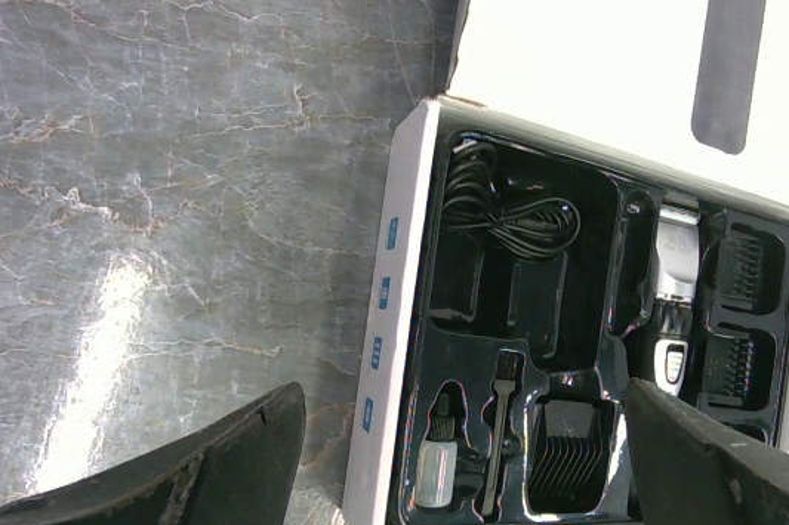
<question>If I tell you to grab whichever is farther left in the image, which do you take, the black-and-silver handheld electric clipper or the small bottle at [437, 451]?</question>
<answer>the small bottle</answer>
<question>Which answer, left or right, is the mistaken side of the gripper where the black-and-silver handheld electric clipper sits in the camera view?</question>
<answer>left</answer>
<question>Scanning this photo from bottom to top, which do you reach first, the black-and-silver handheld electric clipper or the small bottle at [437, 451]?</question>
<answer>the small bottle</answer>
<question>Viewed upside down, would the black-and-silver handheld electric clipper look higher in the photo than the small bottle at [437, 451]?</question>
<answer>no</answer>
